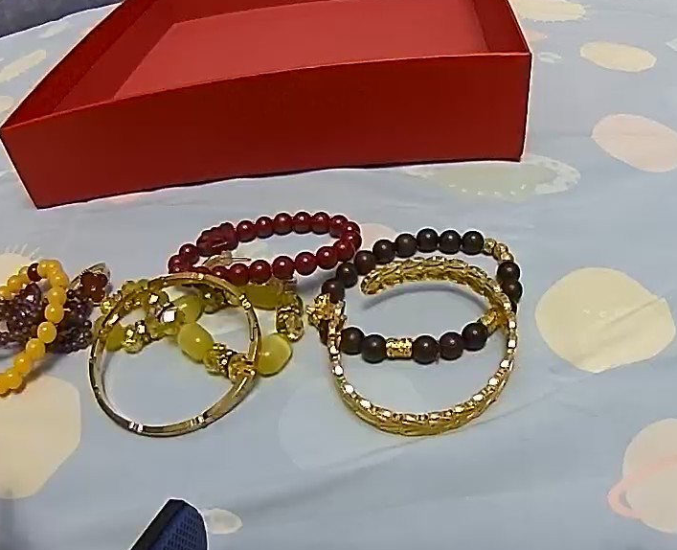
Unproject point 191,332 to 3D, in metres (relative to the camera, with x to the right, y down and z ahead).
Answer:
(-0.049, 0.018, 0.191)

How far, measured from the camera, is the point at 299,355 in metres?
0.19

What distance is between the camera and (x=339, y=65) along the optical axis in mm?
220

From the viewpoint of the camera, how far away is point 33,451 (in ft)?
0.58

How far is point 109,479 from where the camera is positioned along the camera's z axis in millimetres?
164

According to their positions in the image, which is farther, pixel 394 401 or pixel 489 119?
pixel 489 119

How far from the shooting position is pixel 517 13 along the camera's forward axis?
376 mm

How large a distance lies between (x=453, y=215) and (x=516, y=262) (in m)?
0.03

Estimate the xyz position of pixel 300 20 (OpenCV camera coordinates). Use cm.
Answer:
(-3.3, -18.2, 39.9)

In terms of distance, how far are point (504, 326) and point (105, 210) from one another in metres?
0.19

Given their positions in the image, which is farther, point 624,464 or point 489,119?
point 489,119

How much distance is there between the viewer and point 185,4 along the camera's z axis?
429 mm

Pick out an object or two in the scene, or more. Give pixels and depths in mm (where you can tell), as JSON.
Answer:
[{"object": "thin gold bangle", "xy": [166, 426]}, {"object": "dark red bead bracelet", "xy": [271, 225]}, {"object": "yellow bead bracelet", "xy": [12, 374]}, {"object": "wide gold cuff", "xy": [424, 423], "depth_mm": 159}, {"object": "empty red box", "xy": [290, 148], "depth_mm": 249}, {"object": "dark brown bead bracelet", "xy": [434, 345]}]

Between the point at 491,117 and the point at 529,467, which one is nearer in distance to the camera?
the point at 529,467

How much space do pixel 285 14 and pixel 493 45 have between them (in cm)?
17.4

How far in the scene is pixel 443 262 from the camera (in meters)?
0.20

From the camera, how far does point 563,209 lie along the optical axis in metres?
0.22

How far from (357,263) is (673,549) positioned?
0.446ft
